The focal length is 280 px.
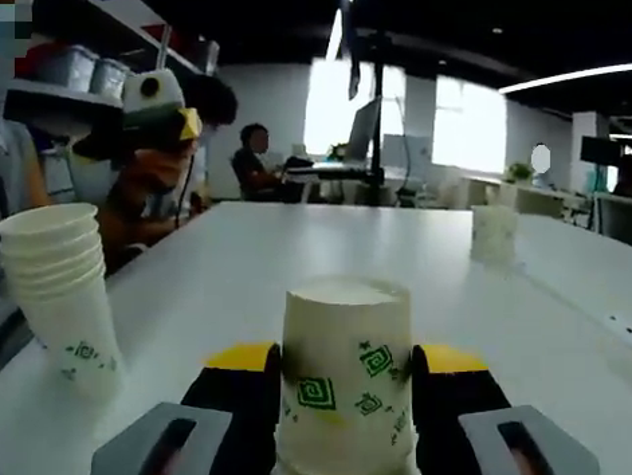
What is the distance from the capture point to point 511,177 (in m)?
3.429

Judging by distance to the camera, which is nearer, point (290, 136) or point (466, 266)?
point (466, 266)

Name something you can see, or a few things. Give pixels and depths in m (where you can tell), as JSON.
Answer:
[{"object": "desk", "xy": [341, 240], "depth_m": 0.505}, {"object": "cup", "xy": [345, 377], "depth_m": 0.092}, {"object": "wall shelf", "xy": [98, 63]}]

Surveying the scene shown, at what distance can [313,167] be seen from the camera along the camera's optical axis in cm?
88.2

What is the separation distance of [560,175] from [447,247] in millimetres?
6587

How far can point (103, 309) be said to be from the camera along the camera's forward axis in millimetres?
125

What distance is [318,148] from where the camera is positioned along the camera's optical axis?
15.354ft

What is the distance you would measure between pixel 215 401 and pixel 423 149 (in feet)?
16.732

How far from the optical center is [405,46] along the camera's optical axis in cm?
354.2

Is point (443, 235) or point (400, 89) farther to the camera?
point (400, 89)

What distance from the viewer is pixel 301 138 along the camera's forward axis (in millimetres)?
4611

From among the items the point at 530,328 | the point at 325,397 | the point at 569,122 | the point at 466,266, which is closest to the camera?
the point at 325,397

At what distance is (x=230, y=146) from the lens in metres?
4.638

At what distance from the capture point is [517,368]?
16.5 cm

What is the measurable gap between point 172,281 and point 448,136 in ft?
17.207

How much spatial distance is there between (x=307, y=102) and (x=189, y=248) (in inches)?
183.45

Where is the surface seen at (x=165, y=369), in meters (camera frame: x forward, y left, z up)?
(0.169, 0.110, -0.096)

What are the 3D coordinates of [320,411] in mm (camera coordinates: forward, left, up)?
(93, 0, -66)
